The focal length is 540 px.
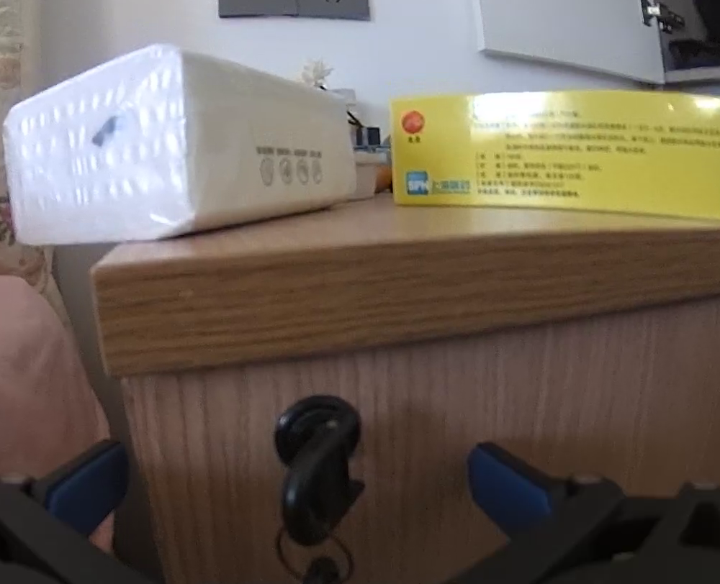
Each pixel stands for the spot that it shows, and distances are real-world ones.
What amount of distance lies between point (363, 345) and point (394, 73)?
0.530 meters

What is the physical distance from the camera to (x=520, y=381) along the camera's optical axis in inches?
5.95

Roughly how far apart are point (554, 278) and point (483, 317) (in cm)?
2.4

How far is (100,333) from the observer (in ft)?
0.339

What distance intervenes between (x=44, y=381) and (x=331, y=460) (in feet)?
0.727

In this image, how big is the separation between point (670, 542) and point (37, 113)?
0.208 meters

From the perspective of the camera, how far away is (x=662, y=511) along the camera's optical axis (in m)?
0.081

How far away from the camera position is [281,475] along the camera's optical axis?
13.2 centimetres

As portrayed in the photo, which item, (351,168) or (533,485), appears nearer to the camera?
(533,485)

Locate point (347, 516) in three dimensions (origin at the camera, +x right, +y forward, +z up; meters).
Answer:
(-0.003, 0.141, -0.063)

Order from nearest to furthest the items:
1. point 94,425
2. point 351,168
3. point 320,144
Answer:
point 320,144 < point 351,168 < point 94,425

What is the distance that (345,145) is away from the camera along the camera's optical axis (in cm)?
24.7

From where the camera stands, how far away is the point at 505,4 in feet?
1.939

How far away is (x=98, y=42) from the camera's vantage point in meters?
0.460

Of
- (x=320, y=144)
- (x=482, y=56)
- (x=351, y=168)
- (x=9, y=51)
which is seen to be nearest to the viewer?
(x=320, y=144)

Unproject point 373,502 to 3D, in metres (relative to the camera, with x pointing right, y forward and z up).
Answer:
(0.005, 0.143, -0.059)

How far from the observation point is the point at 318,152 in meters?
0.218

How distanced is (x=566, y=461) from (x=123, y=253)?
152 millimetres

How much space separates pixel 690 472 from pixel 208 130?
240mm

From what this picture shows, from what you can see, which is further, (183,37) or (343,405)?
(183,37)

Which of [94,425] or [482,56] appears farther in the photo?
[482,56]

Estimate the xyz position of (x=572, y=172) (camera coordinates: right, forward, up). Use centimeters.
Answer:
(9.2, 21.3, 5.2)

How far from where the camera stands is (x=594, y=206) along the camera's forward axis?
21.1 centimetres
